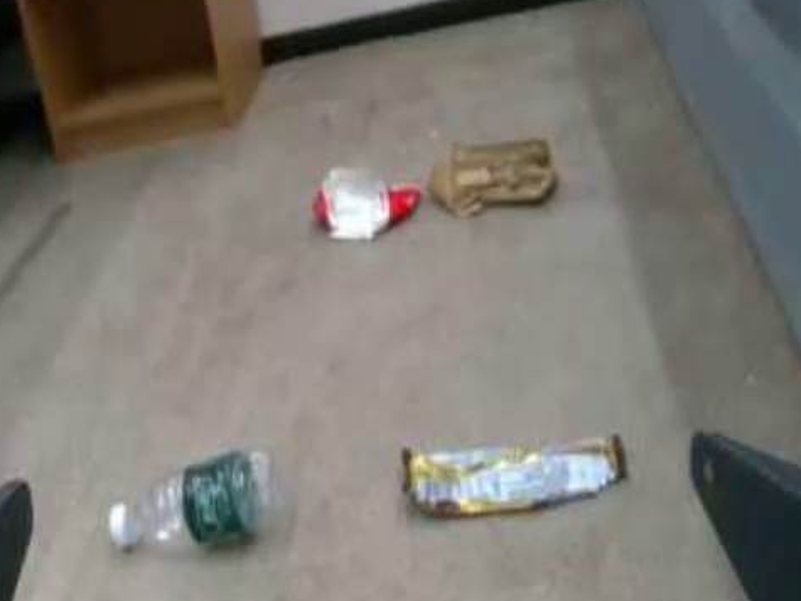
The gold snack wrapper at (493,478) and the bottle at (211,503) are 26.3 centimetres apart.
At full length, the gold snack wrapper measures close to 20.1 centimetres.
